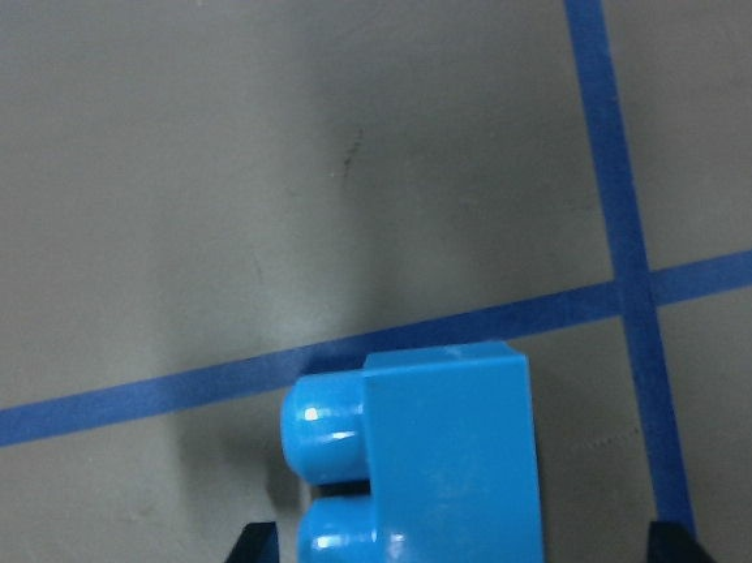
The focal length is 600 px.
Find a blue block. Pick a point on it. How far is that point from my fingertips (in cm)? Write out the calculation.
Where the fingertips would meet: pixel (467, 532), depth ≈ 16.0 cm
Blue block: pixel (430, 424), depth ≈ 13.5 cm
Ahead = object depth − fingertip depth = 13.5 − 16.0 = -2.5 cm
Right of the fingertips ≈ -1.0 cm
Down from the fingertips ≈ -3.3 cm
Straight-line distance = √(ahead² + right² + down²) = √((-2.5)² + (-1.0)² + (-3.3)²) = 4.3 cm
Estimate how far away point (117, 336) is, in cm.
16.2
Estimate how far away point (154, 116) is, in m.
0.160
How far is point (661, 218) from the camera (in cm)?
16.6
